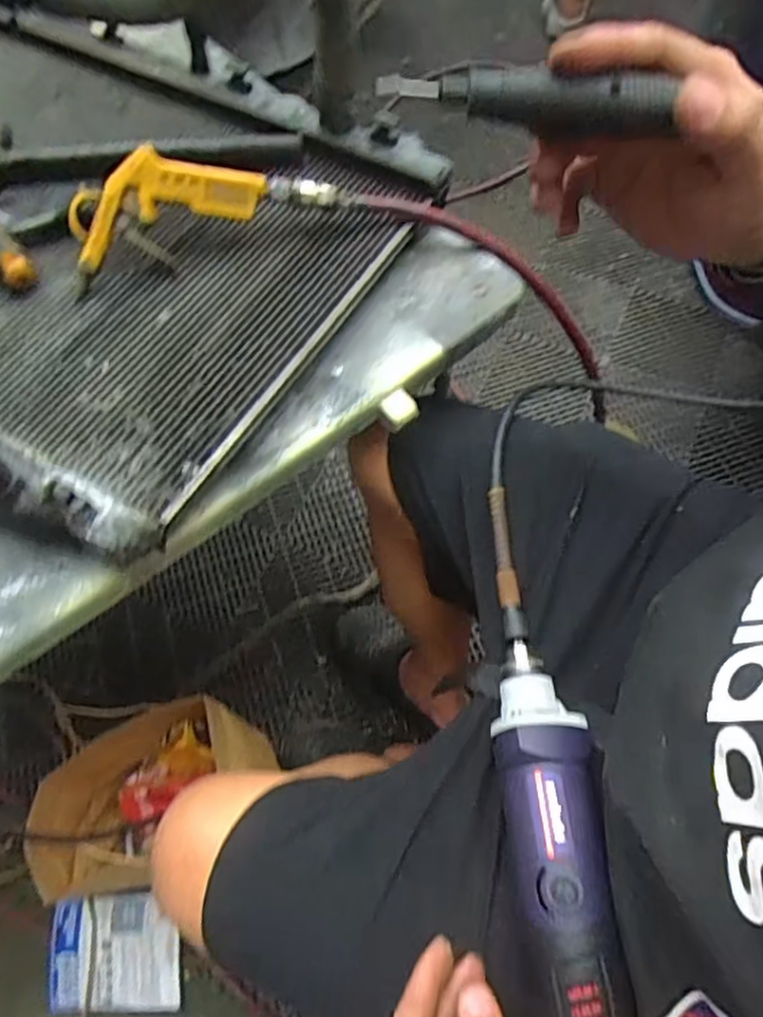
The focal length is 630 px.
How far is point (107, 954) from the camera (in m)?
0.845
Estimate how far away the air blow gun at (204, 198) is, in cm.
49.7
